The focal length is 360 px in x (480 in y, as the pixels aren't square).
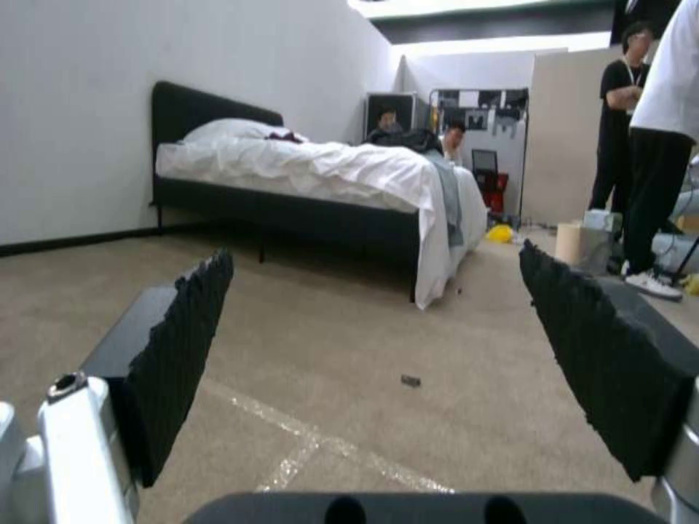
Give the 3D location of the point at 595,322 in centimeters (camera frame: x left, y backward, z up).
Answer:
(-6.3, -9.1, -1.2)

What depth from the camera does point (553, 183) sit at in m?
5.270

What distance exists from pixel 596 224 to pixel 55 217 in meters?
3.803

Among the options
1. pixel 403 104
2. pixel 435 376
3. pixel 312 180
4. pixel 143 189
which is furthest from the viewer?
pixel 403 104

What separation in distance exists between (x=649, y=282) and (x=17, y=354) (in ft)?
10.853

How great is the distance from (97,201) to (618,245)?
12.682ft

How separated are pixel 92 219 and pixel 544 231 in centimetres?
511.9

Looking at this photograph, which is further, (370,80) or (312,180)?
(370,80)

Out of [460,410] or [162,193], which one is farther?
[162,193]

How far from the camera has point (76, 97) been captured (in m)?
2.127

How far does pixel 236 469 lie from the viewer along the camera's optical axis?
753 millimetres

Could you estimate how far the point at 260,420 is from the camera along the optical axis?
2.967 feet

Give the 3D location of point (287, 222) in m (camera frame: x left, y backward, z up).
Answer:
(0.372, -2.131, 0.181)

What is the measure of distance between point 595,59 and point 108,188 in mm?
5735

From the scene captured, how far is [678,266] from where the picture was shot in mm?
2466

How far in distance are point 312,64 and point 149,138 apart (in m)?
2.318

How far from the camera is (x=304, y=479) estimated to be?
74.6 centimetres

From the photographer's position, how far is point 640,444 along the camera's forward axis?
80 mm

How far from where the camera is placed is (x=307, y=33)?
4175 mm

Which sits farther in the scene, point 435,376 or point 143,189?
point 143,189

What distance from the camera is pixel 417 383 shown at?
1118 mm

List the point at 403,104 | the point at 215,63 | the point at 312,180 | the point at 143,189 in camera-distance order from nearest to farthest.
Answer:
the point at 312,180 → the point at 143,189 → the point at 215,63 → the point at 403,104

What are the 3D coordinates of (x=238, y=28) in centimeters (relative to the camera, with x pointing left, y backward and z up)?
(101.3, -321.1, 159.6)
